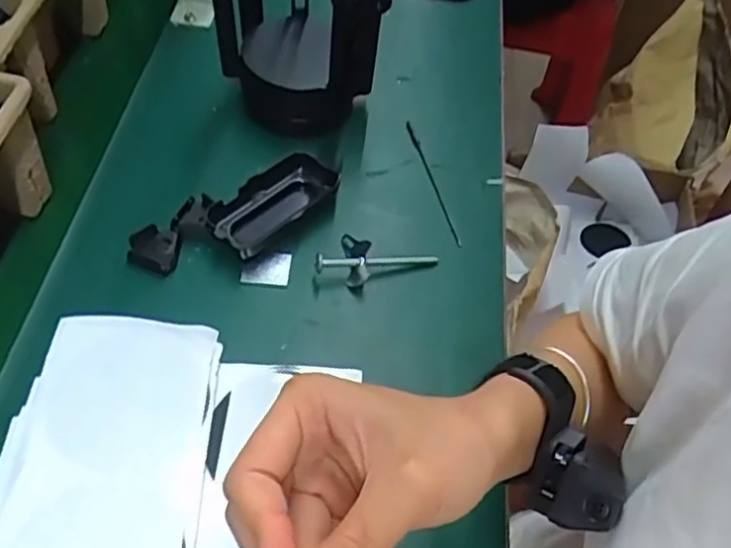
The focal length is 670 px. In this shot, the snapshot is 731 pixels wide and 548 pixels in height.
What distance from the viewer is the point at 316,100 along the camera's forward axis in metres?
0.60

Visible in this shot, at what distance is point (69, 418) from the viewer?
17.17 inches

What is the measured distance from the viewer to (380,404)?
24.9 centimetres

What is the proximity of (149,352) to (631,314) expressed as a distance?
1.034 ft

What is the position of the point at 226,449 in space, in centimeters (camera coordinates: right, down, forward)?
(-9.1, 11.6, 44.7)

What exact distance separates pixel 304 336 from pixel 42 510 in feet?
0.64

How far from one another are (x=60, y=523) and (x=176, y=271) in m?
0.20

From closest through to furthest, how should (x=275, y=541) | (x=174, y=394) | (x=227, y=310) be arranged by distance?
(x=275, y=541), (x=174, y=394), (x=227, y=310)

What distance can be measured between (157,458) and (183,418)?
29 millimetres

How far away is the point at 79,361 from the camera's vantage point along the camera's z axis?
46.2cm

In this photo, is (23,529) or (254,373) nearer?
(23,529)

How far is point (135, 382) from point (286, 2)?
37.4 cm

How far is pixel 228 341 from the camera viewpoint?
19.17 inches

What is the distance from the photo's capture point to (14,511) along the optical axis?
1.308ft

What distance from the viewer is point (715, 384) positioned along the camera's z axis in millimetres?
277

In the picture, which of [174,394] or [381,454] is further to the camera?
[174,394]

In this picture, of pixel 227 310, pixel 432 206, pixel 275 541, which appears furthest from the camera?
pixel 432 206

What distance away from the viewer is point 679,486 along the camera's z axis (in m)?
0.27

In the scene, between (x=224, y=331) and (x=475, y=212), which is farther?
(x=475, y=212)

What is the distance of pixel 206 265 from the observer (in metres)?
0.53

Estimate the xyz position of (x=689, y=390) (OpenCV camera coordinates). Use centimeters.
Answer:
(14.4, 5.2, 28.8)

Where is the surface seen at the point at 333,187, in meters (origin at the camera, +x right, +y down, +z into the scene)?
(-0.026, -0.073, 0.564)

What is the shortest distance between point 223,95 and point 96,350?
0.881 ft
